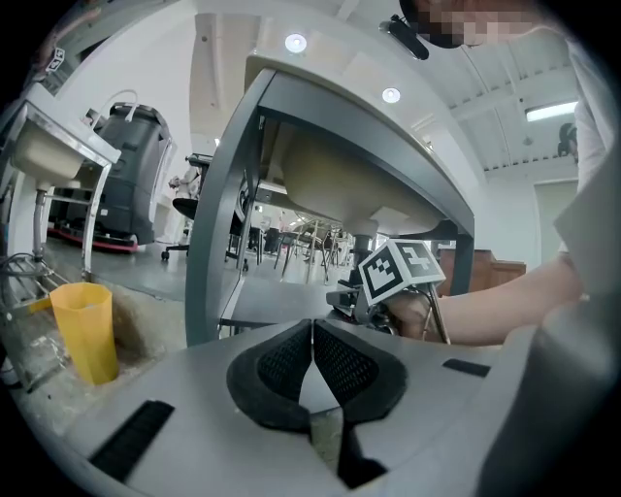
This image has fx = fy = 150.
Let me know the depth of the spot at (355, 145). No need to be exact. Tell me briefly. I'd say 6 inches.
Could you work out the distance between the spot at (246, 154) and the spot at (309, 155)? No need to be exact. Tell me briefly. My estimate is 5 inches.
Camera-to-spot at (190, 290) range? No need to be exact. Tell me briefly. 4 inches from the camera.
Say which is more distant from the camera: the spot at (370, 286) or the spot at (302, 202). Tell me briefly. The spot at (302, 202).
